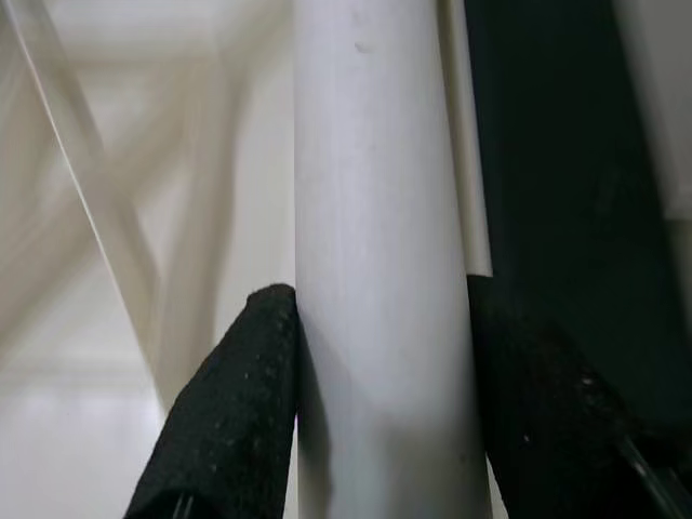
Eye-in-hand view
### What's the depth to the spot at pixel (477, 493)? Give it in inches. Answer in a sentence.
Measured from the camera, the spot at pixel (477, 493) is 2.9 in away.

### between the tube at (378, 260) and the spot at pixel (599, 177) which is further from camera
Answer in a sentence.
Between the spot at pixel (599, 177) and the tube at (378, 260), the one that lies farther from the camera is the spot at pixel (599, 177).

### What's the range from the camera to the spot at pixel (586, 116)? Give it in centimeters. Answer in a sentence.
Looking through the camera, the spot at pixel (586, 116) is about 20.7 cm away.

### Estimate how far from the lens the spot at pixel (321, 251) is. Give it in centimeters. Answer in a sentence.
Seen from the camera, the spot at pixel (321, 251) lies at a depth of 8.3 cm.

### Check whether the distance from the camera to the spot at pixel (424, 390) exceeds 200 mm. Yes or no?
No.

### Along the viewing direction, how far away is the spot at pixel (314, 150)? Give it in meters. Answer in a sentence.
The z-distance from the camera to the spot at pixel (314, 150) is 0.089 m.

